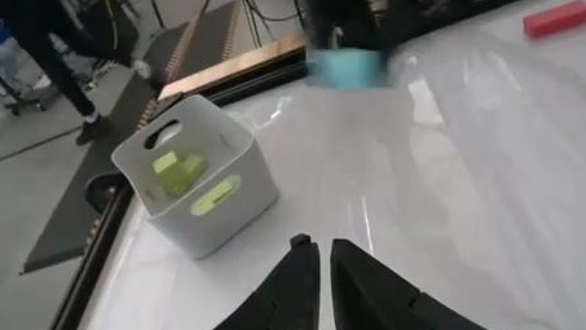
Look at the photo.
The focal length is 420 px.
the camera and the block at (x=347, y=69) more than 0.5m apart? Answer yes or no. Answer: no
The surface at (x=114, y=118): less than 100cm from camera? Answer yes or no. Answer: no
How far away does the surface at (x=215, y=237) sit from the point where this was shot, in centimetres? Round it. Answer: 43cm
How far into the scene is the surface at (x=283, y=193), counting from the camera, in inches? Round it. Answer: 19in
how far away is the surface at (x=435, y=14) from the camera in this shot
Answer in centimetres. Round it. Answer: 58cm
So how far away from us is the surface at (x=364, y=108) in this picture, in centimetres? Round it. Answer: 52cm
